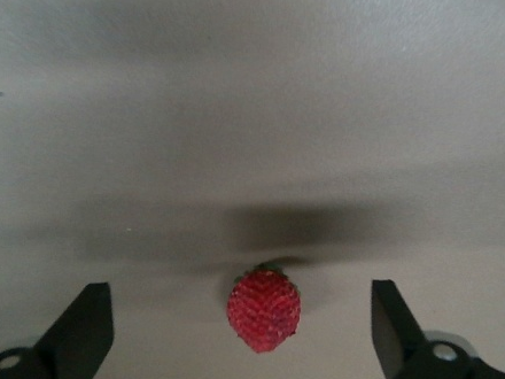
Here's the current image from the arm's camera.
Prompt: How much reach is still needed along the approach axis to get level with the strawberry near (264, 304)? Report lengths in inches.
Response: 1.0 in.

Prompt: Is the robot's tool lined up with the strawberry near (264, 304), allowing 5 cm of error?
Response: Yes.

